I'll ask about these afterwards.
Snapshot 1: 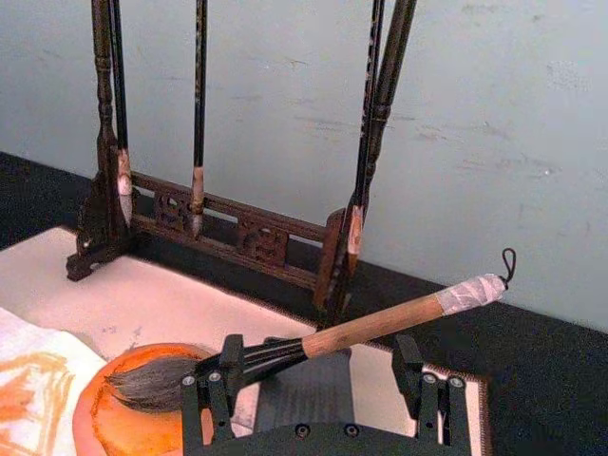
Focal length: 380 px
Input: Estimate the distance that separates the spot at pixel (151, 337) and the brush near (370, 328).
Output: 8.0 inches
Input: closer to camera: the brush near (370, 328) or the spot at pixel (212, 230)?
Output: the brush near (370, 328)
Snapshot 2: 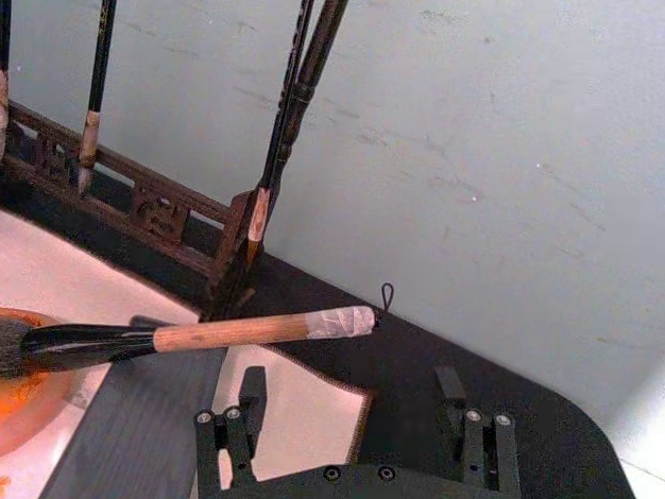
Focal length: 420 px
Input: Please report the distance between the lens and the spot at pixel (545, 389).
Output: 17.5 inches
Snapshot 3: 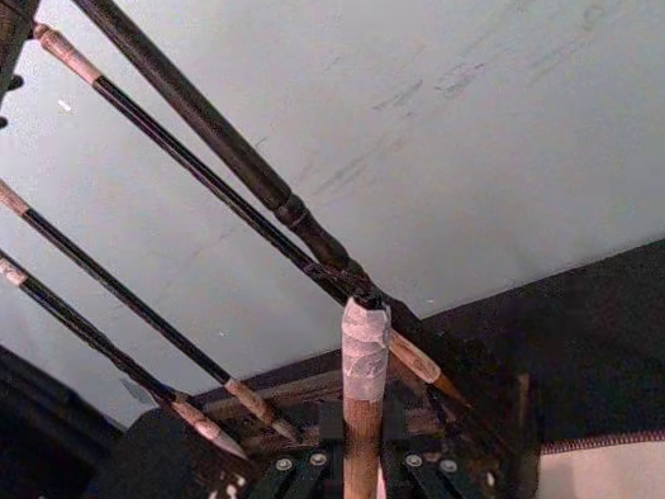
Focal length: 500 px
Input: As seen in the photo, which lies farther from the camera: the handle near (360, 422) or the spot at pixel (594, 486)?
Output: the spot at pixel (594, 486)
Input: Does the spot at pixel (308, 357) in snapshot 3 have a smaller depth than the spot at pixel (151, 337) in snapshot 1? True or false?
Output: false
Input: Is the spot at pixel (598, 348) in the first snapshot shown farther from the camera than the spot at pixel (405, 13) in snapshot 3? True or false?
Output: true
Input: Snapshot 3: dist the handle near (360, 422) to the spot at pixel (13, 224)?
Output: 25.5 inches
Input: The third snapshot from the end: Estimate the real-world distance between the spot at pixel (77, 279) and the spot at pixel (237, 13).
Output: 13.4 inches
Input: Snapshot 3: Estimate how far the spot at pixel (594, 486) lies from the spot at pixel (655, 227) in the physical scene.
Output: 7.3 inches
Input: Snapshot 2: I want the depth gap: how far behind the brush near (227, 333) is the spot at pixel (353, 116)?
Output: 8.1 inches
